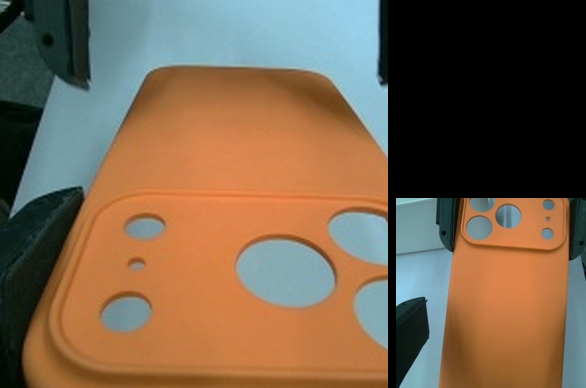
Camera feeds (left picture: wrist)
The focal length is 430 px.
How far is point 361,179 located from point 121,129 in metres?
0.061

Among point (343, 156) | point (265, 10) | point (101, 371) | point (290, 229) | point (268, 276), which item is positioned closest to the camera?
point (101, 371)

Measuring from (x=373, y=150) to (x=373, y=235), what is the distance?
16.7 centimetres

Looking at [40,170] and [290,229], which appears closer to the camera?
[290,229]

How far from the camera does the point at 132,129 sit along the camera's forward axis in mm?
113

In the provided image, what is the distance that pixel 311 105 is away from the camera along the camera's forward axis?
13.5cm

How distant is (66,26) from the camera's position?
0.109 m

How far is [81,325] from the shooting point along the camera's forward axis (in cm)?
6.2

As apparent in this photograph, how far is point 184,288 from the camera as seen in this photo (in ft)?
0.218

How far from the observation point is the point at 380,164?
9.7 centimetres

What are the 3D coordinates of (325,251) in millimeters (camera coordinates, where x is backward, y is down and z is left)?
(-72, 10, -23)

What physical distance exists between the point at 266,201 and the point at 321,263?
165 millimetres

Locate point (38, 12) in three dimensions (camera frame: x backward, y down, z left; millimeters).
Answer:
(-108, -45, 39)

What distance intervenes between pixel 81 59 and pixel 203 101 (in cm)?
3.8

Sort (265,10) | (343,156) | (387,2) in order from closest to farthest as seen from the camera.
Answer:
(343,156) < (387,2) < (265,10)

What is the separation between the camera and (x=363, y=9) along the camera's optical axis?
0.413 meters

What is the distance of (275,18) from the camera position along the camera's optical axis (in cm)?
36.6

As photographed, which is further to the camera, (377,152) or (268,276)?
(268,276)

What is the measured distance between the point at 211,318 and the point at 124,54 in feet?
0.883

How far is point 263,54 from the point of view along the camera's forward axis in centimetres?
33.4

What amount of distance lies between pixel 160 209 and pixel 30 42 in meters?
1.227

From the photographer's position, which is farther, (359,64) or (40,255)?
(359,64)

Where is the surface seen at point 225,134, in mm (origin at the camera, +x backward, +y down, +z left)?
(-109, -15, -8)
